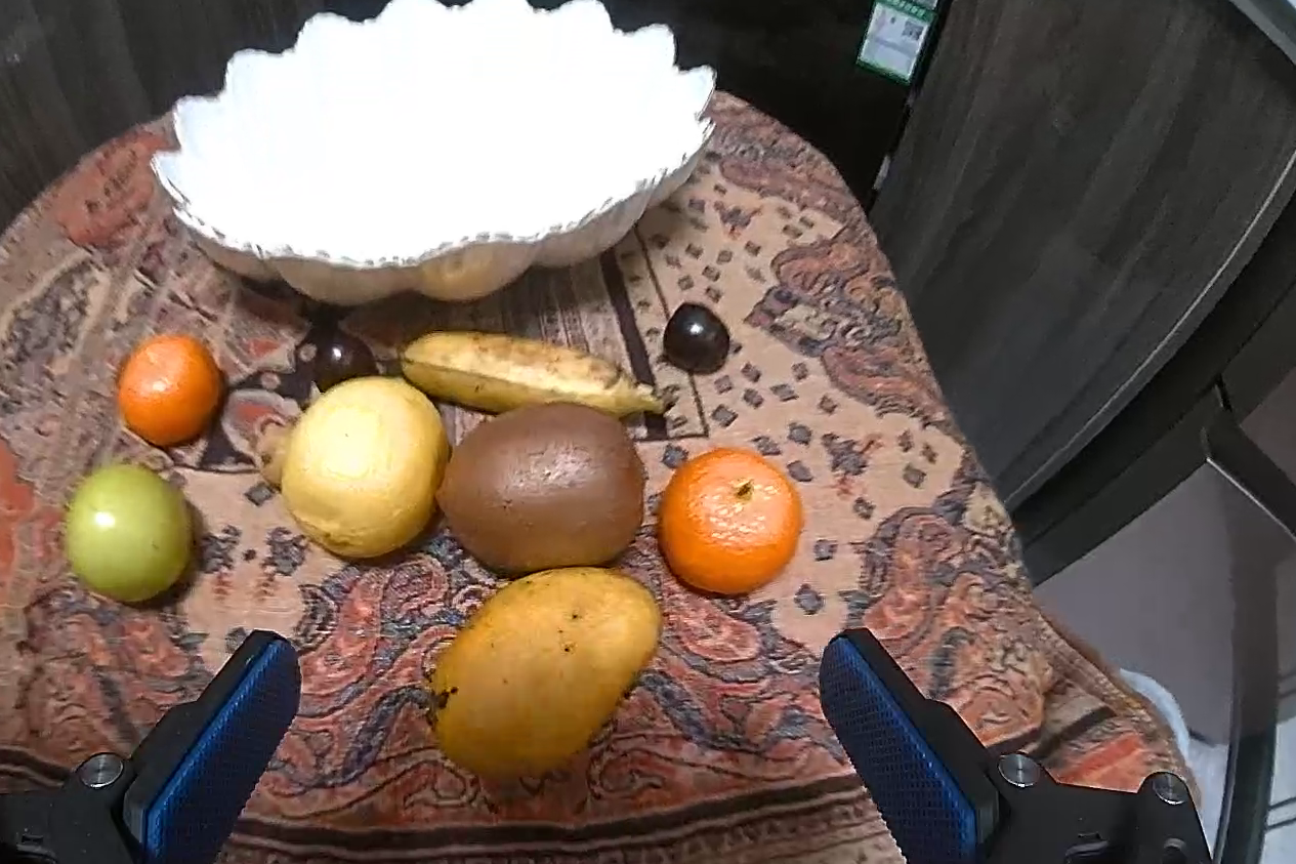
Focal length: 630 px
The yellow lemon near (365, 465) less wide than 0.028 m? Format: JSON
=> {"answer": false}
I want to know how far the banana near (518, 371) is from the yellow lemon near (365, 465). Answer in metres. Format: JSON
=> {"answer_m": 0.073}
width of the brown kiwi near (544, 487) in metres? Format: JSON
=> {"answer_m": 0.063}
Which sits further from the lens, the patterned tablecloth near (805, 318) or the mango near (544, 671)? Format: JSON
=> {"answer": "patterned tablecloth"}
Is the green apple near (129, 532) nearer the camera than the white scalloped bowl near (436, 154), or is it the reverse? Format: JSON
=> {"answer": "green apple"}
